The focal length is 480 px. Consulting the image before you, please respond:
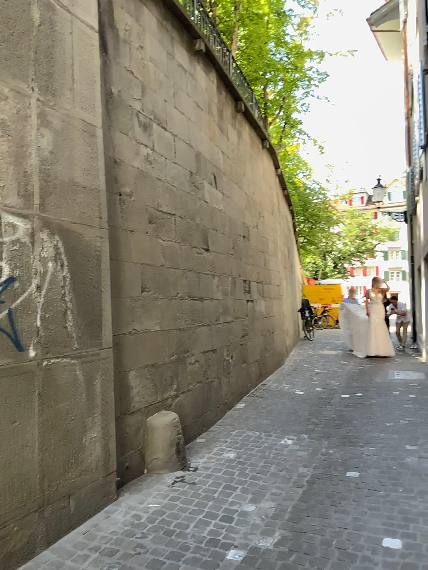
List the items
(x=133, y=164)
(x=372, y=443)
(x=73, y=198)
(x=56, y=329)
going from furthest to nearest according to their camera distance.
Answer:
(x=372, y=443)
(x=133, y=164)
(x=73, y=198)
(x=56, y=329)

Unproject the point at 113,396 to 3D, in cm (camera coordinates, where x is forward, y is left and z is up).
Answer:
(368, 78, -87)

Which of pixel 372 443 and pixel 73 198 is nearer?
pixel 73 198

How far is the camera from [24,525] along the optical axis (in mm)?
2760

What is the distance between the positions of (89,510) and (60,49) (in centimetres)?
314

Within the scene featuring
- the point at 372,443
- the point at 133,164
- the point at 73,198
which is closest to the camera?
the point at 73,198

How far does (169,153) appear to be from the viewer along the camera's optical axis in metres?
4.88

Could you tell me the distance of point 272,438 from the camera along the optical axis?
478 cm

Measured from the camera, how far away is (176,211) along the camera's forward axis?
491 cm

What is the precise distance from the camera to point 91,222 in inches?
135

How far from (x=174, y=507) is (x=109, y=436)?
692 millimetres

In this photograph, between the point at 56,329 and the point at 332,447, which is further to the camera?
the point at 332,447

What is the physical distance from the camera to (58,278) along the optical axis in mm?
3102

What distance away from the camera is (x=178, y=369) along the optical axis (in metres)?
4.73

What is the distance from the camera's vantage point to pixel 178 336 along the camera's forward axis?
477 centimetres

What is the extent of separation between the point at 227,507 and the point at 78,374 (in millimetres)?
1409

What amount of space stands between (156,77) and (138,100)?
578 mm

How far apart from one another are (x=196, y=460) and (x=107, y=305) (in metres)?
1.73

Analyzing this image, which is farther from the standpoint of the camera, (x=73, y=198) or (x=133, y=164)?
(x=133, y=164)

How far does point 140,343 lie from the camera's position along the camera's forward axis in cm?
412

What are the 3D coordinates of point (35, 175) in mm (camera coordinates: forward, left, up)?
(2922, 1100, 660)

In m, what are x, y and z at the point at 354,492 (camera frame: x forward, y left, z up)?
(3.51, -1.03, -1.54)

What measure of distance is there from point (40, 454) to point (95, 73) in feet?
8.84
